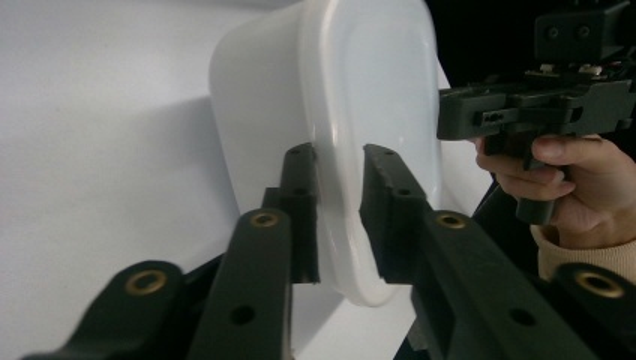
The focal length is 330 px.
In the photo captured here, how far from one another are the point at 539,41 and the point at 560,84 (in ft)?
0.142

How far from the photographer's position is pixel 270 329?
1.87 inches

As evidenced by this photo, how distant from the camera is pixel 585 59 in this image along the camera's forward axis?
20.5cm

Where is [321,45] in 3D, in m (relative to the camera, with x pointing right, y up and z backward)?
(0.001, 0.044, -0.106)

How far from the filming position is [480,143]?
0.797ft

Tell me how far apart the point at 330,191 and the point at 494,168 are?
182mm

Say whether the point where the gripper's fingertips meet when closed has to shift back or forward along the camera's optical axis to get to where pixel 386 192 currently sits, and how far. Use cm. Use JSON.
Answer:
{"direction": "back", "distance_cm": 2.5}

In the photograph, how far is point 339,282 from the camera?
12.7cm

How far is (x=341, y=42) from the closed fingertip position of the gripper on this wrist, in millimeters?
43

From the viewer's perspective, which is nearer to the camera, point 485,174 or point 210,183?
point 210,183

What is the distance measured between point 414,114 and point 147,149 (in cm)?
13.0

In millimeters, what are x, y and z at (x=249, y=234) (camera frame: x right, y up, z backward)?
(-15, -12, -69)

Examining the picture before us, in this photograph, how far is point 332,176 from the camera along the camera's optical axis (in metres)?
0.113

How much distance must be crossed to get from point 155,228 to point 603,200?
0.957ft

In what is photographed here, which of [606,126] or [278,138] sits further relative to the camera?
[606,126]

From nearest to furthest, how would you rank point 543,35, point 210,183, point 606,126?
point 210,183 → point 606,126 → point 543,35

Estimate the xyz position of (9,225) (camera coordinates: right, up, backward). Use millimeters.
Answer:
(-95, -14, -100)

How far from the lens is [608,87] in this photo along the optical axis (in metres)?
0.175

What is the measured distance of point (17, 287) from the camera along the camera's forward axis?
0.097 meters

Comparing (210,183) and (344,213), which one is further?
(210,183)

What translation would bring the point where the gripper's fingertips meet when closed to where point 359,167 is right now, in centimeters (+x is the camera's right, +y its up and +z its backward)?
(1.0, 0.0, -1.2)

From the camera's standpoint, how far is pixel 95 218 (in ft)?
0.383

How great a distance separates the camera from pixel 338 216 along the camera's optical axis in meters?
0.117

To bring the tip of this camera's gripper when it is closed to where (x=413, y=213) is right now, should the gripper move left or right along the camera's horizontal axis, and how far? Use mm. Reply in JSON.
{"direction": "right", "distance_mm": 18}

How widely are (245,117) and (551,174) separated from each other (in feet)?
0.686

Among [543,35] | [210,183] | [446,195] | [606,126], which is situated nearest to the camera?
[210,183]

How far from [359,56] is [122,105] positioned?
0.099 m
